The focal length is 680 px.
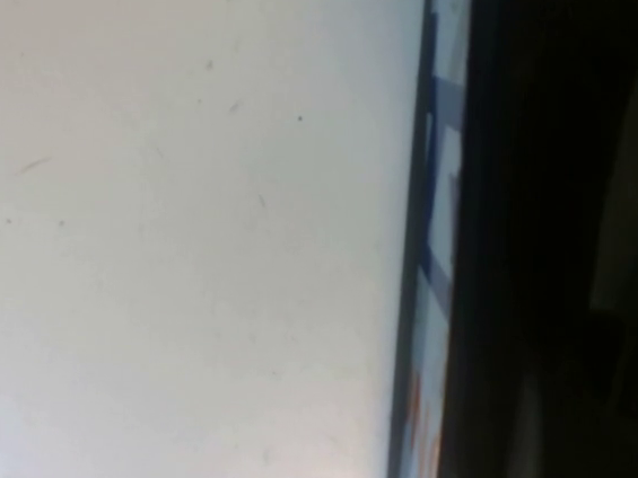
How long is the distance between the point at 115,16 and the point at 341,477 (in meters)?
0.113

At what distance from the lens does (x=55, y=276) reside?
0.148m

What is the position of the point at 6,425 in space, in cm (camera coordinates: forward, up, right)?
(15.7, -4.3, -7.1)

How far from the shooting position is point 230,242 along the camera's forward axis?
0.482ft

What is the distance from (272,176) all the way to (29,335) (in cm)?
6.4

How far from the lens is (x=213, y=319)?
0.498 feet

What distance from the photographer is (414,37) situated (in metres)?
0.135

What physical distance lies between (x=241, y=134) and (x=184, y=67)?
0.017 meters

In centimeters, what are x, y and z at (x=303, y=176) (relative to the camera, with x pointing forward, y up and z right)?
(14.3, 1.3, -0.3)

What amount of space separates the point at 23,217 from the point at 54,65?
0.105 feet

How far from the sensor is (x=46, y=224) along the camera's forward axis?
145mm

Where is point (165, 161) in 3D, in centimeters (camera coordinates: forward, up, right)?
(14.1, 1.6, -3.1)

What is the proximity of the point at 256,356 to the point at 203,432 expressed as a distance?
0.91 inches

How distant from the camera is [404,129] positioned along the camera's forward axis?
13.9cm

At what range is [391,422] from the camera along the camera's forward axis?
0.516 ft

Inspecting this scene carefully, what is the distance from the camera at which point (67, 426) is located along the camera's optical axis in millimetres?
158

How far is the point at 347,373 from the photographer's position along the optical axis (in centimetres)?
15.6

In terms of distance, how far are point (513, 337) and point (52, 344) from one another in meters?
0.098
